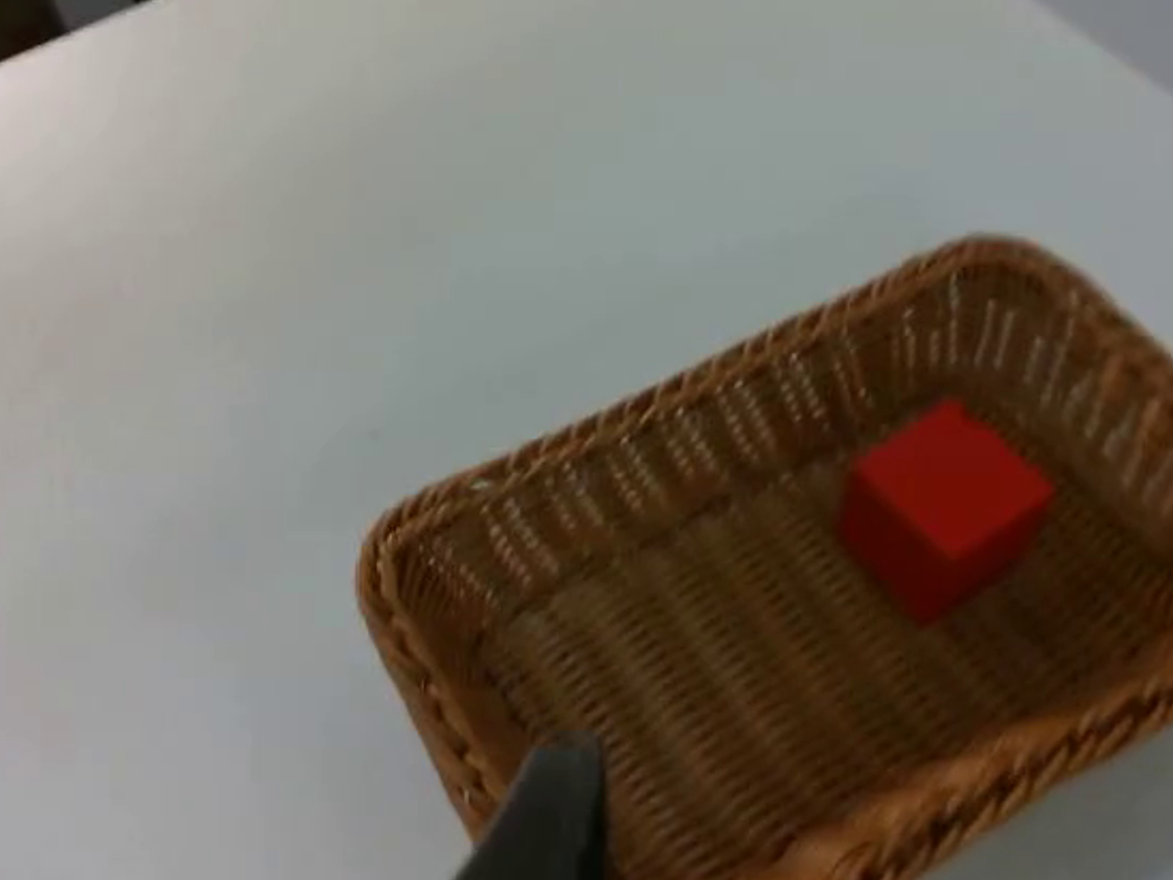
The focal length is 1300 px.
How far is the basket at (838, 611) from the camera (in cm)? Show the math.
True span ≈ 18.6 cm
Opposite edges: (737, 347), (969, 841)
Span in the image = √((969 - 737)² + (841 - 347)²) = 546 px
Distance = focal length · true span / span in the image = 1300 · 18.6 / 546 = 44.3 cm
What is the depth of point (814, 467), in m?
0.499
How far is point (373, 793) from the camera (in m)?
0.449
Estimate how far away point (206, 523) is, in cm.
50.9
